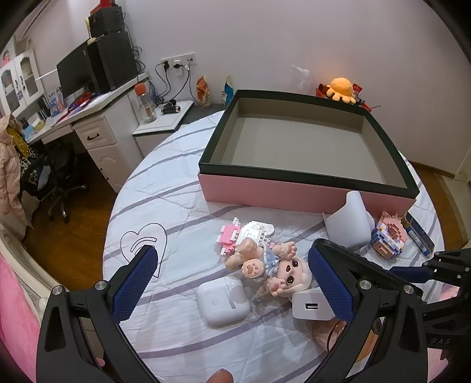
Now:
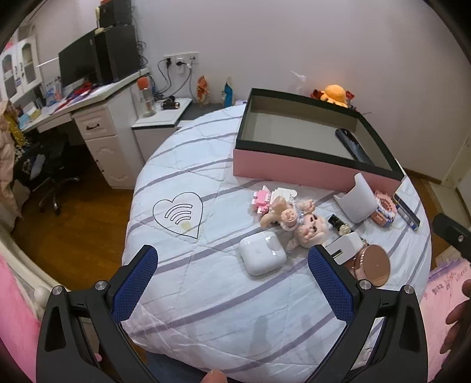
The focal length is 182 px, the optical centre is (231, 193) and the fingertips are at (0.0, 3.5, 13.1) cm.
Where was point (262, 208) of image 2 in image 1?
[227, 249]
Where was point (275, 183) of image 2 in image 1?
[253, 210]
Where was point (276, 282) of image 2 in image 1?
[237, 333]
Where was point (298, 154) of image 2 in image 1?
[278, 177]
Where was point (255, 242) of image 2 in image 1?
[212, 292]
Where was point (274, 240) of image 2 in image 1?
[235, 289]
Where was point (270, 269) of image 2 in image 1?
[230, 320]
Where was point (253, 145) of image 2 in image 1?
[221, 169]
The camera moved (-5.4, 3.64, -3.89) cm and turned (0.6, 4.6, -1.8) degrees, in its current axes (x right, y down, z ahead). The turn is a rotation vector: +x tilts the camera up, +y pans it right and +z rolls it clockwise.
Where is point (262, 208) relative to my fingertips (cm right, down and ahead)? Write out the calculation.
Same point in image 1: (227, 249)
Lens distortion: small
With the camera's turn undone = (227, 249) rotated by (-0.6, -4.6, 1.8) degrees = (210, 251)
Disparity in x = 210 - 262 = -52 px
Pixels from centre = 210 - 231 = -21 px
Depth = (focal length * move right - pixels from centre * move ahead) / disparity = (182 * (-5.4) - (-21) * (-3.89)) / (-52) = (-982.8 - 81.69) / (-52) = -1064.49 / (-52) = 20.5 cm
Right of the camera = (x - centre x) * depth / focal length = (262 - 231) * 20.5 / 182 = 3.5 cm
Down from the camera = (y - centre y) * depth / focal length = (208 - 193) * 20.5 / 182 = 1.7 cm
Offset = (right, down, depth) - fingertips = (3.5, 1.7, 20.5) - (0.0, 3.5, 13.1) = (3.5, -1.8, 7.4) cm
Between the fingers? no
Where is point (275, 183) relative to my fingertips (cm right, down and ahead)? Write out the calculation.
Same point in image 1: (253, 210)
Lens distortion: small
With the camera's turn undone = (253, 210) rotated by (-0.6, -4.6, 1.8) degrees = (238, 212)
Disparity in x = 238 - 275 = -37 px
Pixels from centre = 238 - 231 = 7 px
Depth = (focal length * move right - pixels from centre * move ahead) / disparity = (182 * (-5.4) - 7 * (-3.89)) / (-37) = (-982.8 - (-27.23)) / (-37) = -955.57 / (-37) = 25.8 cm
Right of the camera ≈ 6.4 cm
Down from the camera ≈ -1.4 cm
Offset = (right, down, depth) - fingertips = (6.4, -1.4, 25.8) - (0.0, 3.5, 13.1) = (6.4, -4.9, 12.7) cm
Between the fingers? no
